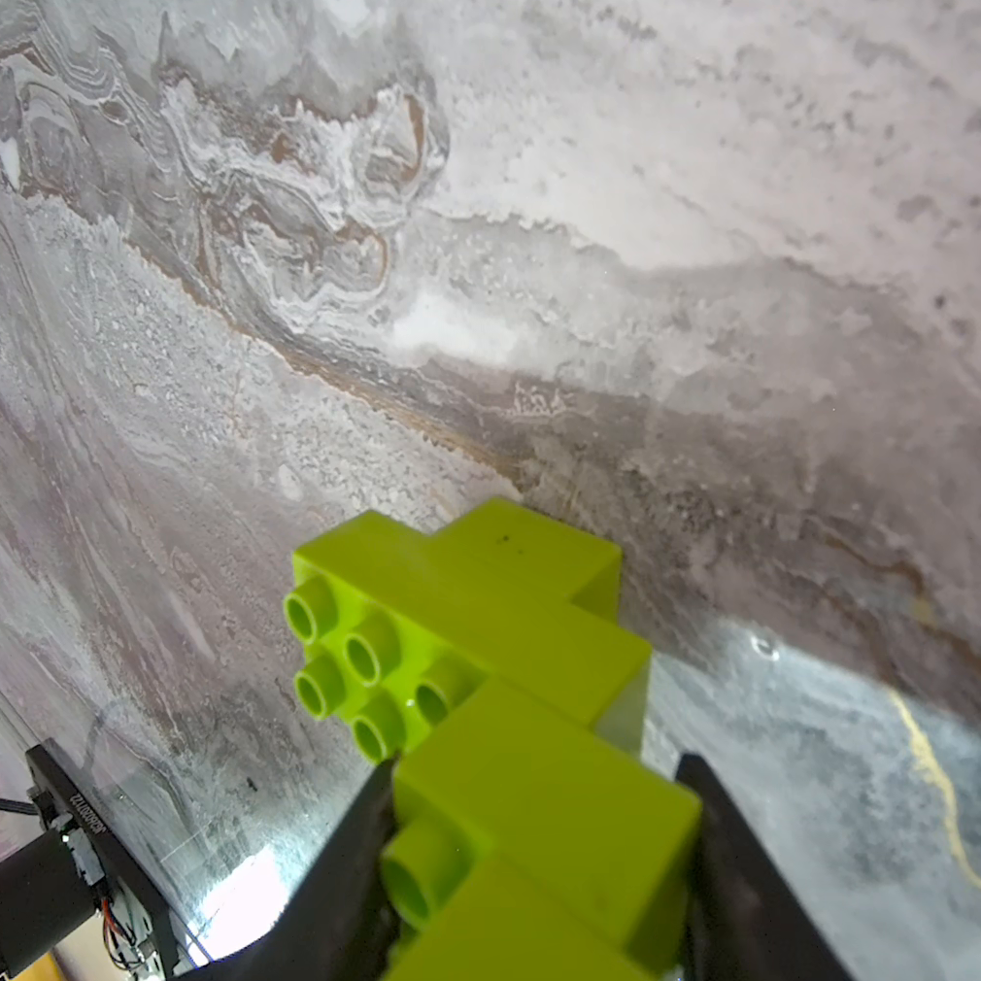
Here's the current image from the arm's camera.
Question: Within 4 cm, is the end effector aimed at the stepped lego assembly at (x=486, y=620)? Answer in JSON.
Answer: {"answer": true}

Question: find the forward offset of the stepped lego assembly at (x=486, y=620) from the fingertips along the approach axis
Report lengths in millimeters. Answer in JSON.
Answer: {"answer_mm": 17}

